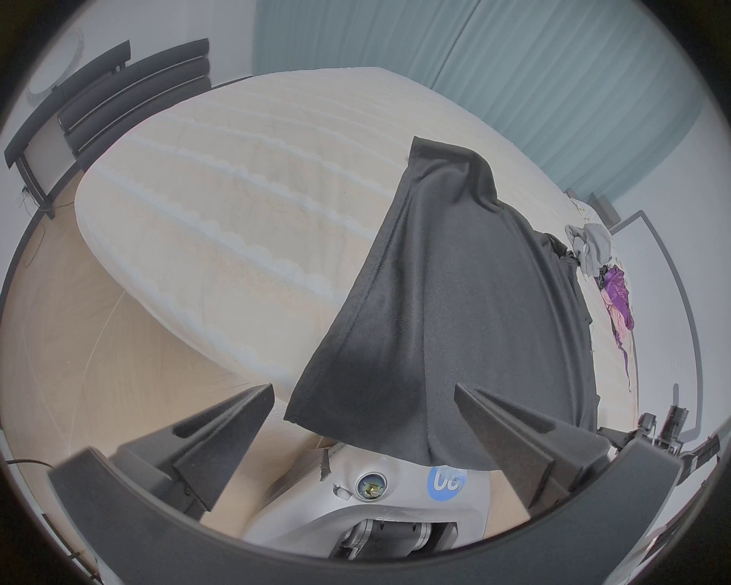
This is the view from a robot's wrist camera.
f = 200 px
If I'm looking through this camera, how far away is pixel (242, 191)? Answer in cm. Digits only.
17.1
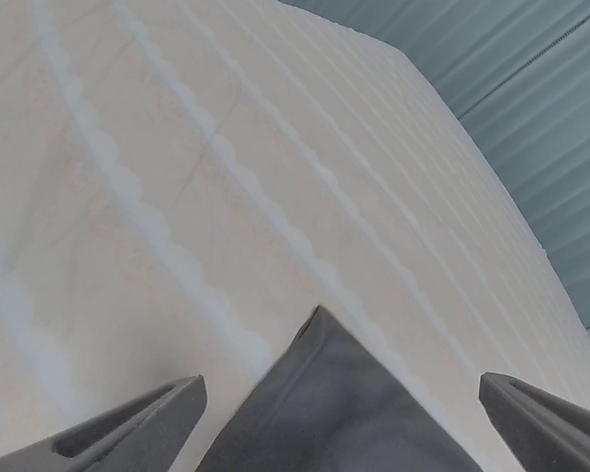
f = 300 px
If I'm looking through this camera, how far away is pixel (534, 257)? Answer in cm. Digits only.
67.3
